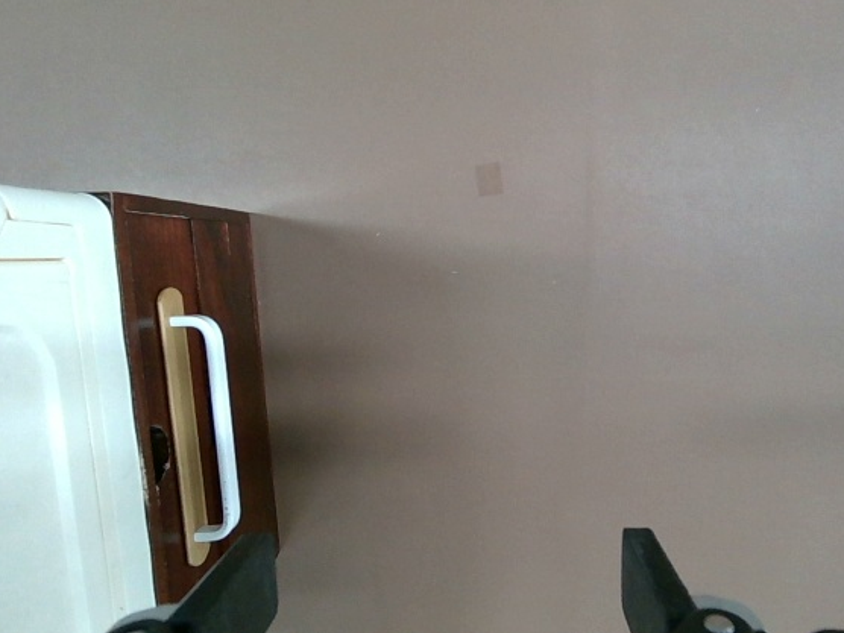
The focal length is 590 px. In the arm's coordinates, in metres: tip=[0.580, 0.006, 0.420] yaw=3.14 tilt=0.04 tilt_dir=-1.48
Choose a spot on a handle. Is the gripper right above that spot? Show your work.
Handle: at (222, 422)
Spot straight below the gripper: (475, 324)
Offset right in the picture ≈ -0.193 m
Offset up in the picture ≈ -0.056 m
Picture right, in the arm's axes = (cos(yaw), sin(yaw)) = (cos(3.14), sin(3.14)) = (-1.000, 0.002)
Picture up, in the arm's axes = (-sin(yaw), cos(yaw)) = (-0.002, -1.000)
Move = offset right × picture right + offset up × picture up = -0.193 × (-1.000, 0.002) + (-0.056) × (-0.002, -1.000) = (0.193, 0.056) m
New position = tip + move = (0.580, 0.006) + (0.193, 0.056) = (0.773, 0.062) m
Length of the move = √(0.193² + 0.056²) = 0.201 m
Lined up (within 0.02 m)? 0.201 ≥ 0.02, so no
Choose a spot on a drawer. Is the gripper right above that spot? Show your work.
Drawer: at (225, 278)
Spot straight below the gripper: (475, 324)
Offset right in the picture ≈ -0.215 m
Offset up in the picture ≈ 0.051 m
Picture right, in the arm's axes = (cos(yaw), sin(yaw)) = (cos(3.14), sin(3.14)) = (-1.000, 0.002)
Picture up, in the arm's axes = (-sin(yaw), cos(yaw)) = (-0.002, -1.000)
Move = offset right × picture right + offset up × picture up = -0.215 × (-1.000, 0.002) + 0.051 × (-0.002, -1.000) = (0.215, -0.051) m
New position = tip + move = (0.580, 0.006) + (0.215, -0.051) = (0.795, -0.045) m
Length of the move = √(0.215² + (-0.051)²) = 0.221 m
Lined up (within 0.02 m)? 0.221 ≥ 0.02, so no
